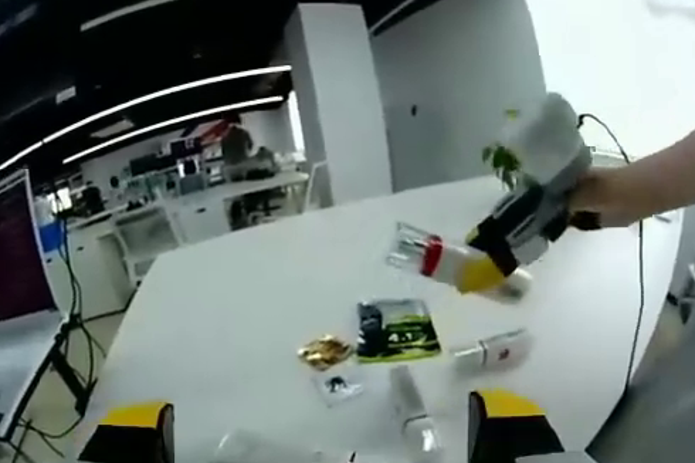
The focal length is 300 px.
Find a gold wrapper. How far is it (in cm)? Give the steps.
Position in the image: (326, 351)
Edge pixels: (306, 362), (343, 342)
Apparent span = √((343 - 306)² + (362 - 342)²) = 42 px
True span ≈ 6.1 cm
Distance = focal length × true span / apparent span = 300 × 6.1 / 42 = 43.6 cm
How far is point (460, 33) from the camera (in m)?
2.12
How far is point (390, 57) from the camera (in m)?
3.17
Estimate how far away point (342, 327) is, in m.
0.48
